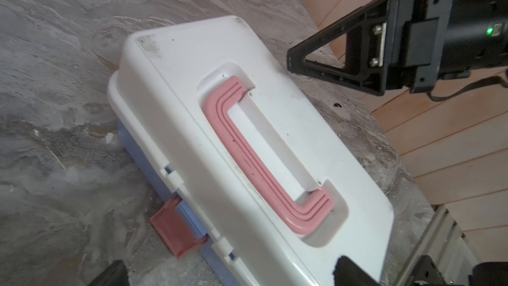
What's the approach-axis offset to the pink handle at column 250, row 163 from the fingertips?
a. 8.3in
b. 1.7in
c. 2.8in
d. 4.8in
c. 2.8in
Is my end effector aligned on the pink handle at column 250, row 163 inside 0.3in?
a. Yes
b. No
b. No
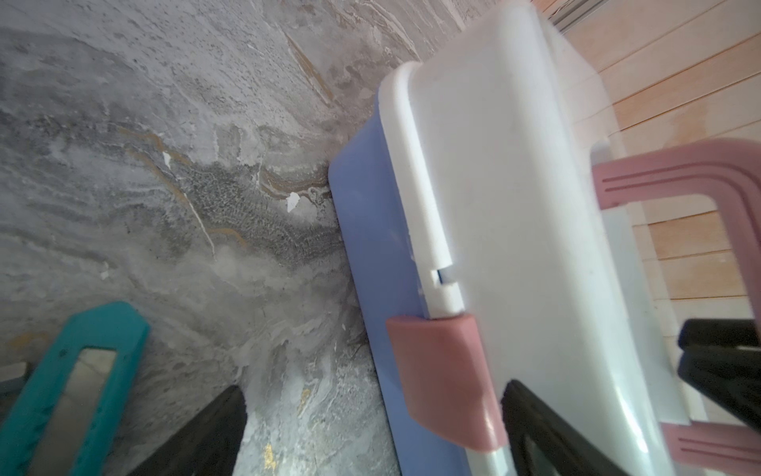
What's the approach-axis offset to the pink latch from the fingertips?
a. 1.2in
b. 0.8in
b. 0.8in
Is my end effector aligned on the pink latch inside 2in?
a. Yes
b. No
a. Yes
